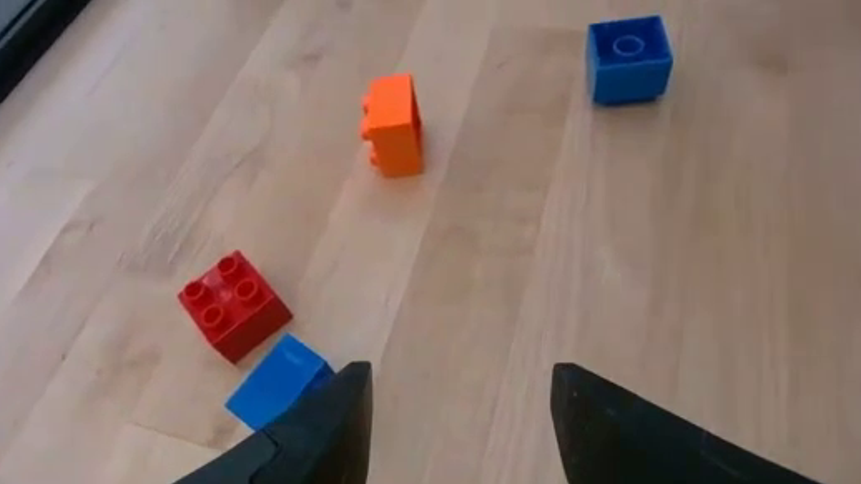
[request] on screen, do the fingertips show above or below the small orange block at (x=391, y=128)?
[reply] below
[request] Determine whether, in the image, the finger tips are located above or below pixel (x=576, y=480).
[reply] above
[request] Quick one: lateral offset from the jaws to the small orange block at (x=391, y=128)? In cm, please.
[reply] left: 2 cm
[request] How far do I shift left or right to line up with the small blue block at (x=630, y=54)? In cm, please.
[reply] right: 9 cm
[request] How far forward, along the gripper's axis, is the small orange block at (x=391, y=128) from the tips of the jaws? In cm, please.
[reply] 14 cm
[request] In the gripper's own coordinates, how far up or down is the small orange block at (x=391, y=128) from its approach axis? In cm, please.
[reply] up: 5 cm
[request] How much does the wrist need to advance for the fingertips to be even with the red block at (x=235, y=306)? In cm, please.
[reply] 10 cm
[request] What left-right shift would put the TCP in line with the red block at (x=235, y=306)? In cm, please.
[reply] left: 8 cm
